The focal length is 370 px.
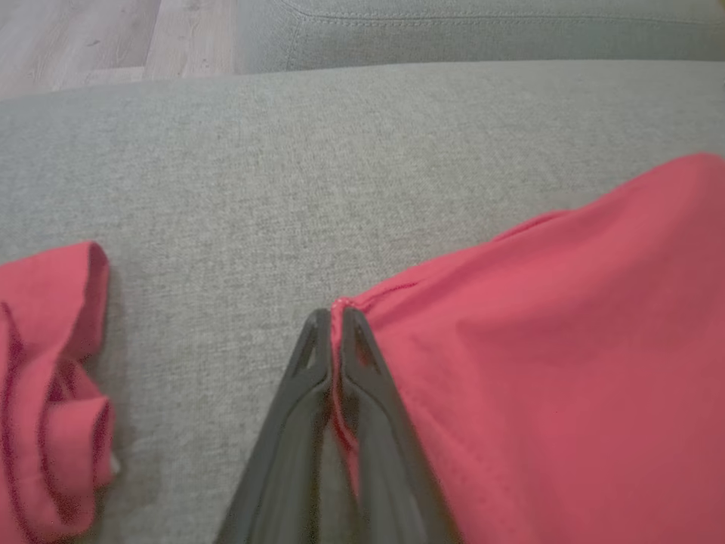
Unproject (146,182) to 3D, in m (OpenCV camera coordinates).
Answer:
(-0.083, -0.035, 0.137)

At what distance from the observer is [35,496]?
0.190 feet

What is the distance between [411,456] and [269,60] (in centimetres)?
39.4

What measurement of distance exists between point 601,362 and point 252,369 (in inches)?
3.65

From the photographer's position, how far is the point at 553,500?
0.081m

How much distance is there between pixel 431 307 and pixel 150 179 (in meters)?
0.116

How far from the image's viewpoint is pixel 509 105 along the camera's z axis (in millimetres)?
184

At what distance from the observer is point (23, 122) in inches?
6.65

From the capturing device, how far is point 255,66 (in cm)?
37.6

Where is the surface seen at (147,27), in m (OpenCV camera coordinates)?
(-0.589, -0.674, 0.976)

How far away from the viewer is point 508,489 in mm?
79

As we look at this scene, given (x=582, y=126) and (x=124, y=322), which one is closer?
(x=124, y=322)

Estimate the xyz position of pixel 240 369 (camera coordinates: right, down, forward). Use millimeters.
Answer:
(-32, 26, 95)

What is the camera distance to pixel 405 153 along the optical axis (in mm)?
154

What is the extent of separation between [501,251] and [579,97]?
0.423ft

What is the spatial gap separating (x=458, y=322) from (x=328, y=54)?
1.047 feet

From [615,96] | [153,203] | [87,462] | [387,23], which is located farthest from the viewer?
[387,23]

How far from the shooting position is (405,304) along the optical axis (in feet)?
0.349

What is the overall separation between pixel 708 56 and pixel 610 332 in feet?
1.717

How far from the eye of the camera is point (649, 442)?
0.293 ft

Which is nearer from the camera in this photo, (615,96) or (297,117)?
(297,117)

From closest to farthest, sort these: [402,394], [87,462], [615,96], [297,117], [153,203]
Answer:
[87,462] → [402,394] → [153,203] → [297,117] → [615,96]

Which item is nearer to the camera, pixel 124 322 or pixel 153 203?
pixel 124 322
